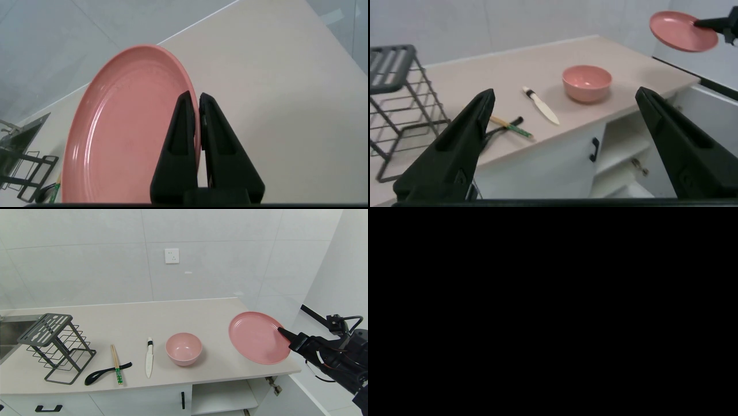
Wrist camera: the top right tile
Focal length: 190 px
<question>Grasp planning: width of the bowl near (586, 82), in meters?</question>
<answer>about 0.130 metres</answer>
